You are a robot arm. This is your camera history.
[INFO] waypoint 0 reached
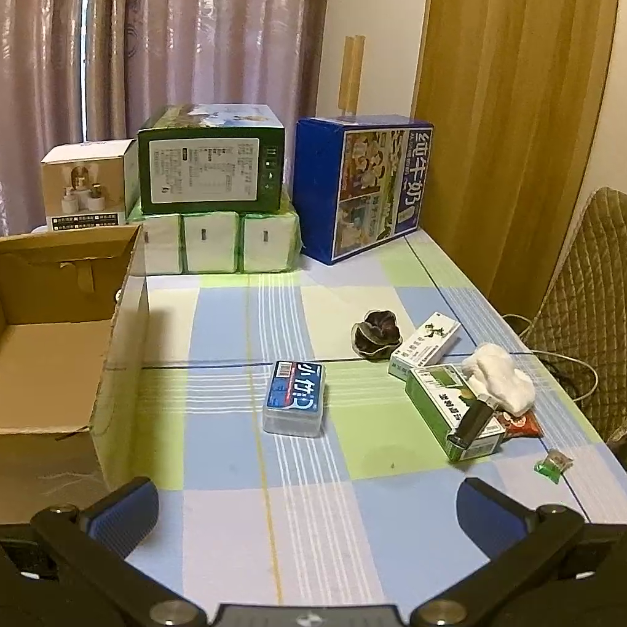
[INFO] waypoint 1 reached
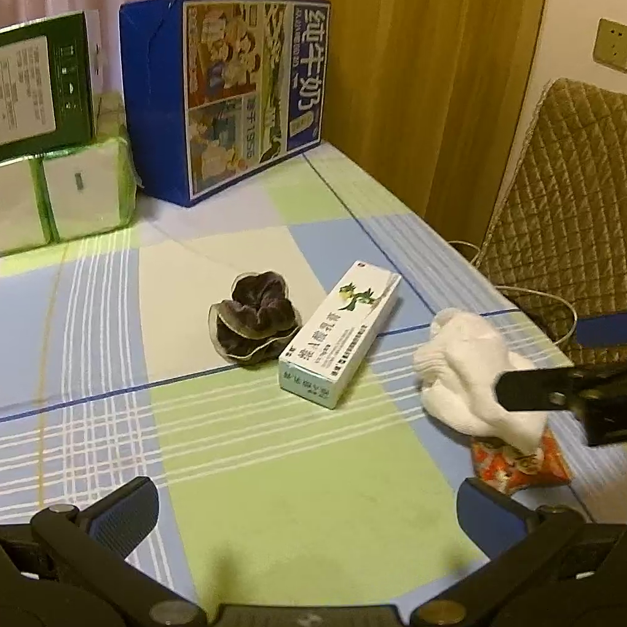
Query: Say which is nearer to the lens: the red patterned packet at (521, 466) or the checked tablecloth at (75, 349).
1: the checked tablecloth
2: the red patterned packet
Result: 2
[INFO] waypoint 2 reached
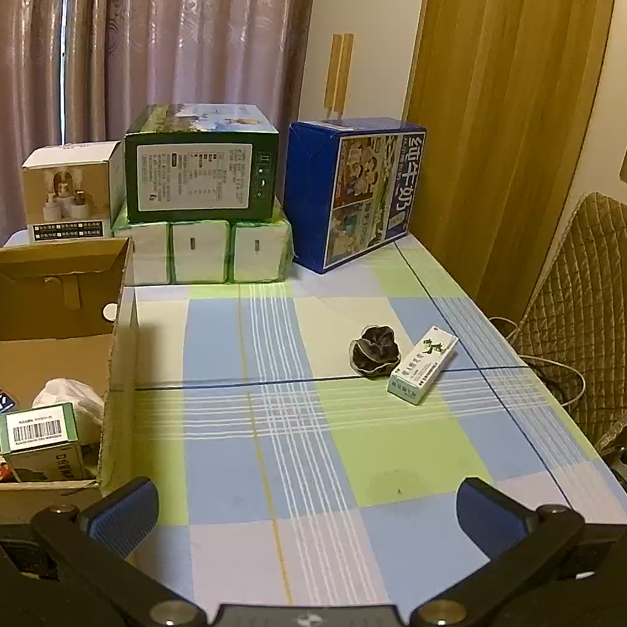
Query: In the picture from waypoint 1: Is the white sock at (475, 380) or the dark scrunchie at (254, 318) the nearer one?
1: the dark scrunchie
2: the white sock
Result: 2
